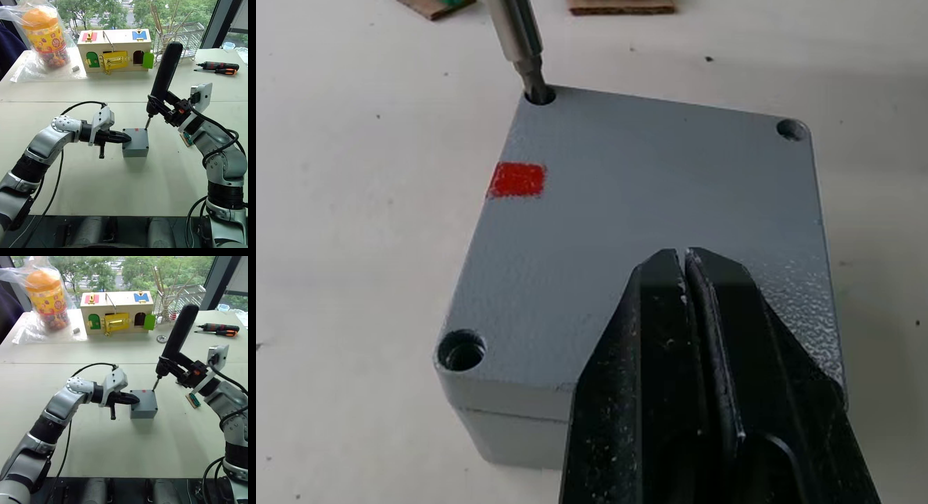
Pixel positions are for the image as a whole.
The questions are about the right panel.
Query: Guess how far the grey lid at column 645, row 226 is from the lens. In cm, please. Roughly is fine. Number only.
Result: 11
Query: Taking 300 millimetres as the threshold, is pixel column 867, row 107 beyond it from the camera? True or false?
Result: false
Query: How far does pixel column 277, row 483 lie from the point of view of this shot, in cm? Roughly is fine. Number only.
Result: 13
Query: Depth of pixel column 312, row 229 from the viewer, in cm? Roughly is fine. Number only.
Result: 17
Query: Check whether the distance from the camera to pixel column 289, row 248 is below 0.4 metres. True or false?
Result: true
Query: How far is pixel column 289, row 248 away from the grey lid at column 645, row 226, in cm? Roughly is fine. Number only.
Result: 12
